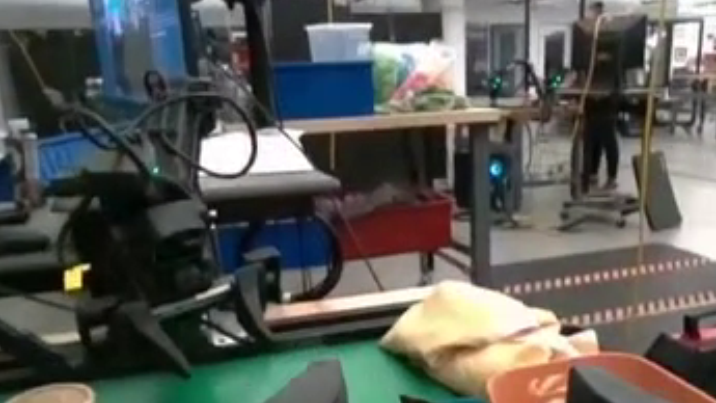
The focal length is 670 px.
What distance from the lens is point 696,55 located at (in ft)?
17.815

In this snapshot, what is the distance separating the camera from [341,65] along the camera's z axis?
2599mm

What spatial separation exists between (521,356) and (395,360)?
18.8 cm

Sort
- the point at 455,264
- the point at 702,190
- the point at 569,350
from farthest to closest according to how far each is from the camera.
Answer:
the point at 702,190
the point at 455,264
the point at 569,350

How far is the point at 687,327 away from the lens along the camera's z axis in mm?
1857

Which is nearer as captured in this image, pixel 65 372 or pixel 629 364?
pixel 629 364

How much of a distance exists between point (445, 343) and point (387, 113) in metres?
2.120

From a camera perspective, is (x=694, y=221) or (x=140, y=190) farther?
(x=694, y=221)

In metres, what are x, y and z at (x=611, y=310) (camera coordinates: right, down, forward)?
(1.215, 0.522, 3.119)

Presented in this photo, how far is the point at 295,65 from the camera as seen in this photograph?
2532mm

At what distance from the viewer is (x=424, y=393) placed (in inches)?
26.81

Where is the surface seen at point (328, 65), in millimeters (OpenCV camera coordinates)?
(-102, -497, 2580)

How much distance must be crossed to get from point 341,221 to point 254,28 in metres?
1.395

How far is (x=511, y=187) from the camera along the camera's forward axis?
5096 millimetres

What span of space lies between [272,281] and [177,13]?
562mm

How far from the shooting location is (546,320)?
0.710 metres

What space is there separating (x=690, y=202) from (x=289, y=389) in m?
5.701

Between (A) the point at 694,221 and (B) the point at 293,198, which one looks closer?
(B) the point at 293,198

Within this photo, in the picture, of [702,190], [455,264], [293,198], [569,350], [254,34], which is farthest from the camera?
[702,190]

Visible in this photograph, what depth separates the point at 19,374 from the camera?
29.18 inches

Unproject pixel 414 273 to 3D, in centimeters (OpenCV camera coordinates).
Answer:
(30.2, 38.5, 354.3)

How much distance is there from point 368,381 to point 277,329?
184 mm

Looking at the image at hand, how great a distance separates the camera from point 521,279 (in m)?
3.658
